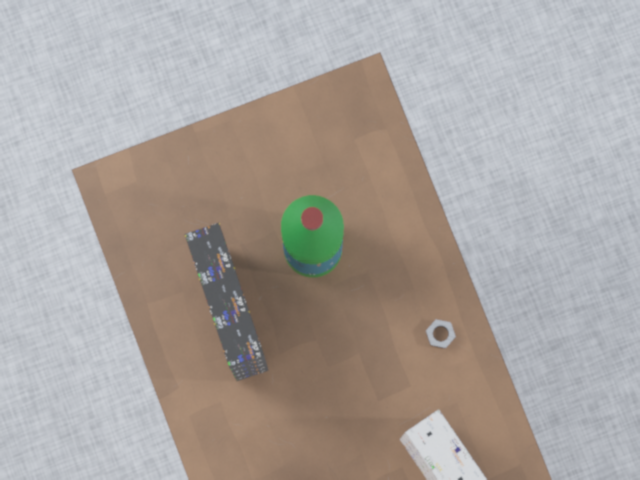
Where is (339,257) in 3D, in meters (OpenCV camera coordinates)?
(0.029, 0.026, 3.153)

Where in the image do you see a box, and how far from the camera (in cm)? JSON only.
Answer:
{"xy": [226, 302], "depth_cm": 290.9}

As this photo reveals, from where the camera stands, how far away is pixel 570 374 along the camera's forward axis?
4.03m

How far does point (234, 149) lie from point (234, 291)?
14.63 inches

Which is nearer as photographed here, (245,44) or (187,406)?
(187,406)

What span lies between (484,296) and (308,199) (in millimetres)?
1153

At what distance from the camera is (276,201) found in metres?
3.21

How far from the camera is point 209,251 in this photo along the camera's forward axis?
114.91 inches

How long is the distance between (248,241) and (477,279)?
3.114ft

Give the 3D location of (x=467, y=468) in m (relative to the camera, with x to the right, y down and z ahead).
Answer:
(0.203, 0.315, 2.938)

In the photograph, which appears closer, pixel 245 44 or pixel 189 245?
pixel 189 245

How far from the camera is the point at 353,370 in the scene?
124.93 inches

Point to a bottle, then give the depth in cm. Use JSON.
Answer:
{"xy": [312, 235], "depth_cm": 292.0}

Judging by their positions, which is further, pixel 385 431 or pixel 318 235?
pixel 385 431

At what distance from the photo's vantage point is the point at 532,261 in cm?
405.9

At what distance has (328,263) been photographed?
307.8 cm

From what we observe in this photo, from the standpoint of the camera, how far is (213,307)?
9.541 ft

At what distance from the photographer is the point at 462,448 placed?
2.94 m

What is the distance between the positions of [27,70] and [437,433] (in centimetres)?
149.6
